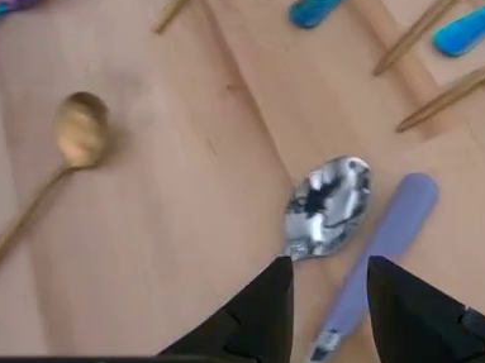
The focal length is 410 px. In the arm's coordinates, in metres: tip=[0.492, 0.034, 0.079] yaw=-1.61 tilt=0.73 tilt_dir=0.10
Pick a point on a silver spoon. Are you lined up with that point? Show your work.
Silver spoon: at (327, 204)
Where the gripper would land if lowered straight down: (341, 305)
Gap right in the picture ≈ -0.006 m
Gap up in the picture ≈ 0.043 m
Picture right, in the arm's axes = (cos(yaw), sin(yaw)) = (cos(-1.61), sin(-1.61)) = (-0.039, -0.999)
Picture up, in the arm's axes = (-sin(yaw), cos(yaw)) = (0.999, -0.039)
Move = gap right × picture right + gap up × picture up = -0.006 × (-0.039, -0.999) + 0.043 × (0.999, -0.039) = (0.043, 0.004) m
Target = tip + move = (0.492, 0.034) + (0.043, 0.004) = (0.535, 0.038) m
Distance to move = √(0.043² + 0.004²) = 0.043 m
Lined up (within 0.02 m)? 0.043 ≥ 0.02, so no
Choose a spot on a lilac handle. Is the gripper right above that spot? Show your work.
Lilac handle: at (386, 235)
Where the gripper would land if lowered straight down: (341, 305)
Gap right in the picture ≈ 0.022 m
Gap up in the picture ≈ 0.031 m
Picture right, in the arm's axes = (cos(yaw), sin(yaw)) = (cos(-1.61), sin(-1.61)) = (-0.039, -0.999)
Picture up, in the arm's axes = (-sin(yaw), cos(yaw)) = (0.999, -0.039)
Move = gap right × picture right + gap up × picture up = 0.022 × (-0.039, -0.999) + 0.031 × (0.999, -0.039) = (0.030, -0.023) m
Target = tip + move = (0.492, 0.034) + (0.030, -0.023) = (0.522, 0.011) m
Distance to move = √(0.030² + (-0.023)²) = 0.038 m
Lined up (within 0.02 m)? 0.038 ≥ 0.02, so no
